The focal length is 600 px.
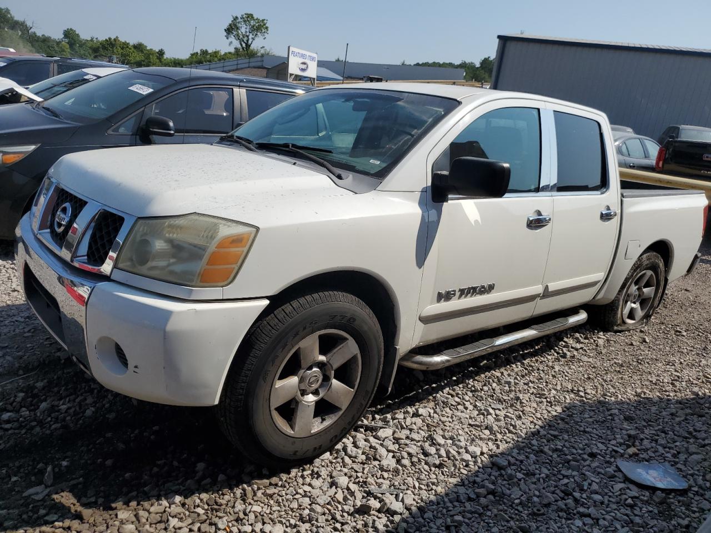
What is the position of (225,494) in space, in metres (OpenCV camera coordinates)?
(-0.55, 0.97, 2.56)

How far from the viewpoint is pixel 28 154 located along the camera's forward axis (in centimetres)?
503

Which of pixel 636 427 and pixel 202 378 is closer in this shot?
pixel 202 378

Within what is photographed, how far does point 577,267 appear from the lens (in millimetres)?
4031

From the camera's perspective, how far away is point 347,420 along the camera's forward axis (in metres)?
2.87

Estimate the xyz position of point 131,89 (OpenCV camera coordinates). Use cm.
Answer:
(-213, -168, 573)

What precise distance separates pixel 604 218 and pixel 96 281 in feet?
10.8

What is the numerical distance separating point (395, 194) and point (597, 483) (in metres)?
1.74

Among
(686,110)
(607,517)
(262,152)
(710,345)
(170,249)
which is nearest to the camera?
(170,249)

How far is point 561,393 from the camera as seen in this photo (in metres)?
3.93

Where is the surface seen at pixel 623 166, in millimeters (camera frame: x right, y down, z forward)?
(5221, -1953, 11719)

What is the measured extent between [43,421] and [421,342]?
75.0 inches

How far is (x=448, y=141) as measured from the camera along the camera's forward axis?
122 inches

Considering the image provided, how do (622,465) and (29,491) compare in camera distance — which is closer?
(29,491)

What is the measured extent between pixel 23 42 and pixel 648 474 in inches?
3390

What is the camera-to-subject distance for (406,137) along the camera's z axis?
3.09 meters

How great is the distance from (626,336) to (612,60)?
22413mm

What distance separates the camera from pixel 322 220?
2.52 meters

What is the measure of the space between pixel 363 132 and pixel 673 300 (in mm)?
4792

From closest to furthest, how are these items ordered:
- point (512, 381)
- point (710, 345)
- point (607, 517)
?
point (607, 517)
point (512, 381)
point (710, 345)

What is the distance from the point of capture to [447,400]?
143 inches

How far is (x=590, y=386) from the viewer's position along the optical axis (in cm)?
409

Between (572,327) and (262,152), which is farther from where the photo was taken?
(572,327)
